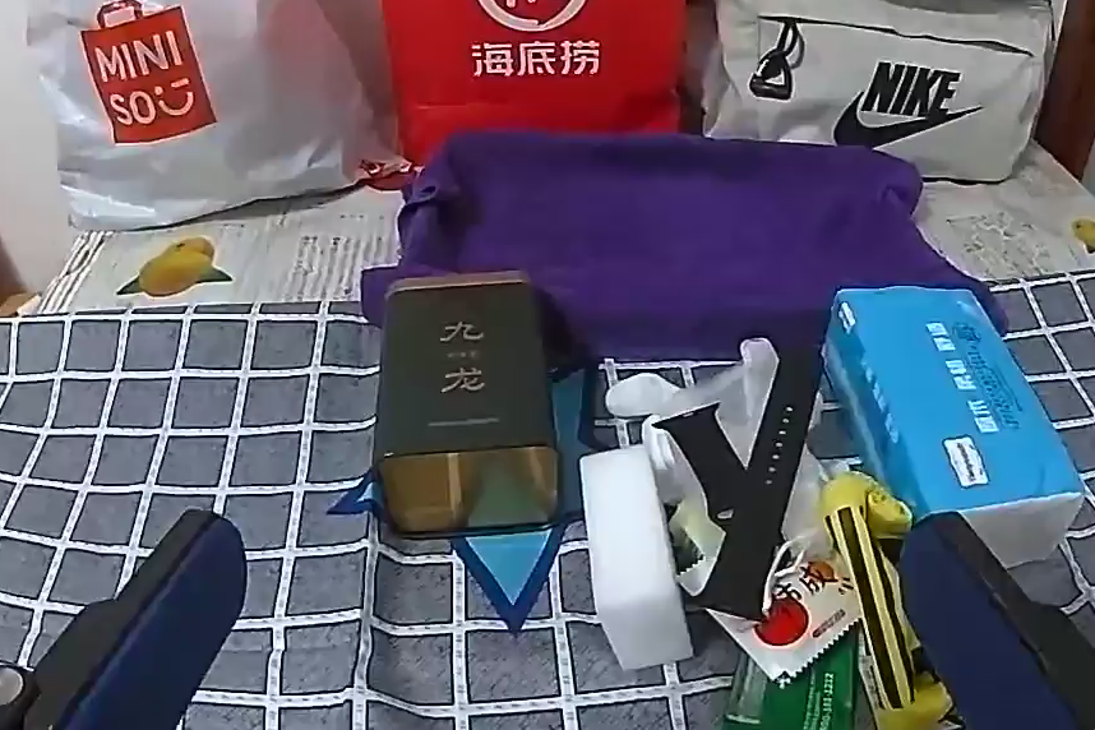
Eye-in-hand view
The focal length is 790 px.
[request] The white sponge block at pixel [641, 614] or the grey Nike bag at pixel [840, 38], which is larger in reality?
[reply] The grey Nike bag.
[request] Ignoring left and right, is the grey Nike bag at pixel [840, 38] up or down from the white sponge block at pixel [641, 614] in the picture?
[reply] Up.
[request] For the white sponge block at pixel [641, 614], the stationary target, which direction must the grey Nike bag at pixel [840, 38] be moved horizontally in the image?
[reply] Left.
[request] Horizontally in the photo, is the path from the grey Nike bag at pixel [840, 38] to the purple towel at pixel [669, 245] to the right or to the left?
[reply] Left.
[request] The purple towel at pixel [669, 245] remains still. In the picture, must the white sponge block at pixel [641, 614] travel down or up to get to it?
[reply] Up.
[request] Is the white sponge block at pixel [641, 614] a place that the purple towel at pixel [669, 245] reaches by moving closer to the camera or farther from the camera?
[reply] Closer.
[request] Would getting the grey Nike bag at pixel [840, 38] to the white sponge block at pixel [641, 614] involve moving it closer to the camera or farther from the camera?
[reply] Closer.
